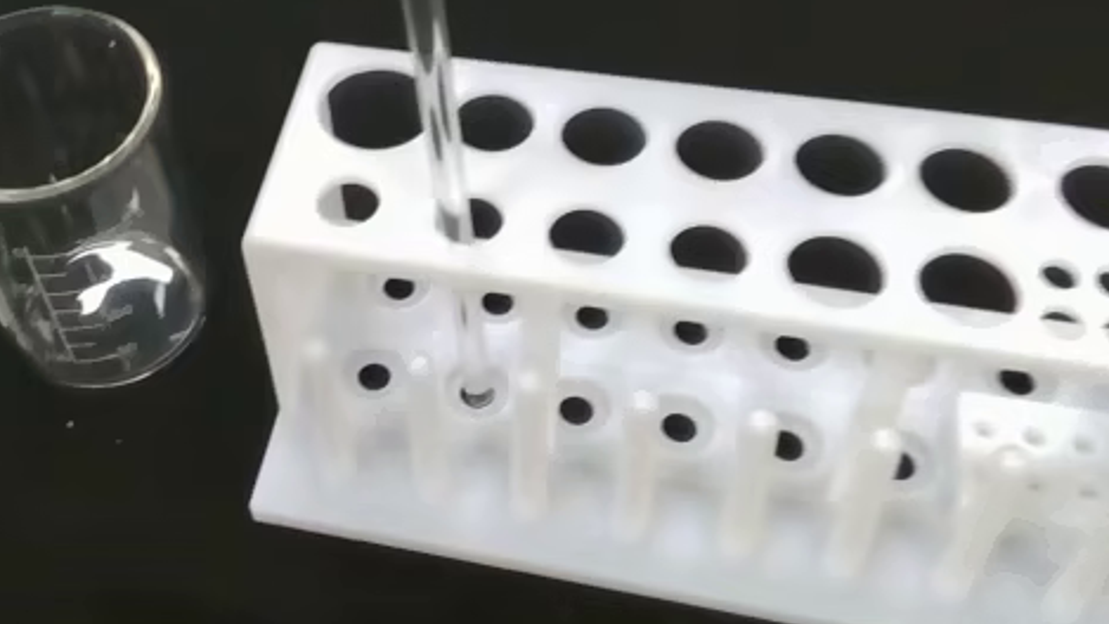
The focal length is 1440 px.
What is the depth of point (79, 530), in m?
0.40
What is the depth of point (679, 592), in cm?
37.1
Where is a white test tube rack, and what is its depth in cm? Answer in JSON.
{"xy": [677, 306], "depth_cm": 33.0}
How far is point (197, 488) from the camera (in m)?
0.40
